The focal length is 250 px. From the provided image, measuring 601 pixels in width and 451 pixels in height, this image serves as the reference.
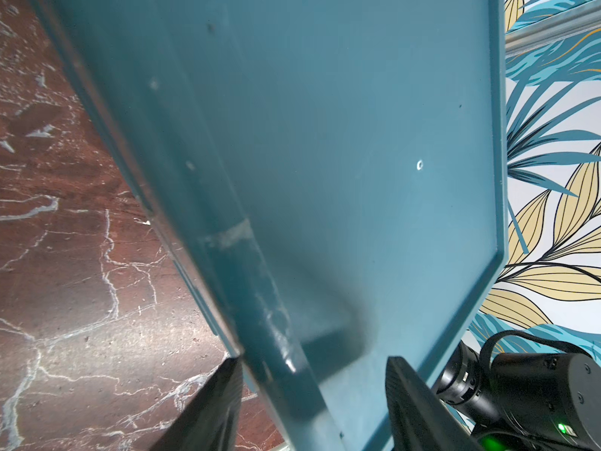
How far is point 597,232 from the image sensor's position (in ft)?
1.468

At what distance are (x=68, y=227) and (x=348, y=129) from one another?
0.809 feet

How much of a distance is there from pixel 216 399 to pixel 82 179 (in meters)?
0.228

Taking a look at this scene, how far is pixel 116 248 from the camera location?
23.6 centimetres

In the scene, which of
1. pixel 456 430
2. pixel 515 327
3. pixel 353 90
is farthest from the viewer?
pixel 515 327

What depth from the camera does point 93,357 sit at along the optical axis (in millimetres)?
237

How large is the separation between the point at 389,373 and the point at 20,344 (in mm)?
283

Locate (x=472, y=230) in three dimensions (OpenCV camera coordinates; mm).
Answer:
(121, 4, 171)

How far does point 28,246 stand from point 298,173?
248 millimetres

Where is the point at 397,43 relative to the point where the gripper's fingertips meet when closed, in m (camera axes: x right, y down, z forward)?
(0.033, -0.117, 0.001)

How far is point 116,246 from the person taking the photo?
0.236 meters

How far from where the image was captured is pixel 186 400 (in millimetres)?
288

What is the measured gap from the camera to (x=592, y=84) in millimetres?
462

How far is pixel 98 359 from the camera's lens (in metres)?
0.239

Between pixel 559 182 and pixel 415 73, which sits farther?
pixel 559 182

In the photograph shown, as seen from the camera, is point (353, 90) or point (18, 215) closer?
point (353, 90)

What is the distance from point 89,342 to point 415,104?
0.307m

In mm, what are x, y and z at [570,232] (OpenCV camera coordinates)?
(541, 13, 476)

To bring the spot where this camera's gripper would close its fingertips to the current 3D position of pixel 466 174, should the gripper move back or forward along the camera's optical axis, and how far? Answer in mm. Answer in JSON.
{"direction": "forward", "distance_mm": 50}

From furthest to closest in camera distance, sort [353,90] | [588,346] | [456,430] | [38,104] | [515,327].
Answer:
1. [515,327]
2. [588,346]
3. [38,104]
4. [353,90]
5. [456,430]

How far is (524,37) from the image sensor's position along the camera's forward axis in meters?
0.536

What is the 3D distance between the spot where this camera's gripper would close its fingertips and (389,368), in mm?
28

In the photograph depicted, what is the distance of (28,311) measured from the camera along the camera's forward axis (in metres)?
0.209

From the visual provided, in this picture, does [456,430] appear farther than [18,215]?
No

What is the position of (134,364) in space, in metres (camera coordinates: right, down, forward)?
(-0.162, 0.128, 0.255)

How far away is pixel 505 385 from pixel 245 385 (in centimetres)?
28.5

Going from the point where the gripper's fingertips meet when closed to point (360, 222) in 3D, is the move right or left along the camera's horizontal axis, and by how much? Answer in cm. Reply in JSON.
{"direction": "right", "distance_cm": 1.8}
